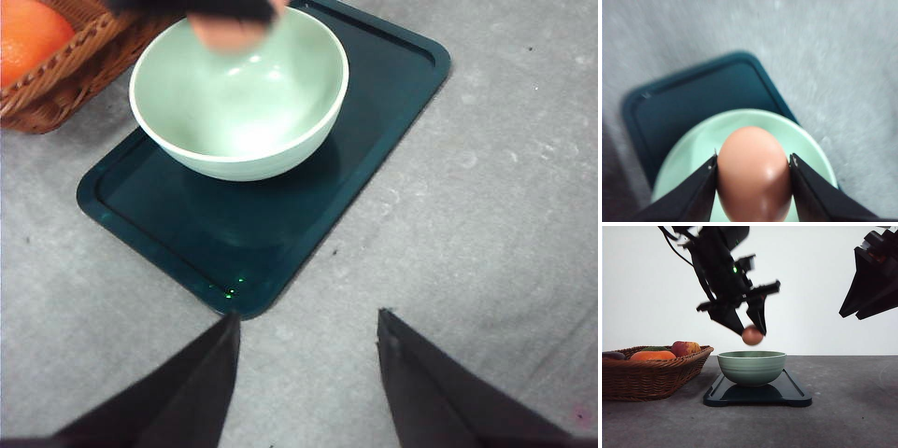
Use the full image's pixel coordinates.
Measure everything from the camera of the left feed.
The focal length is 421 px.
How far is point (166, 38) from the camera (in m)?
0.28
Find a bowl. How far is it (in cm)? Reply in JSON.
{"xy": [239, 92], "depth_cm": 31.2}
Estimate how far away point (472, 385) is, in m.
0.08
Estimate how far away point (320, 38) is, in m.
0.28
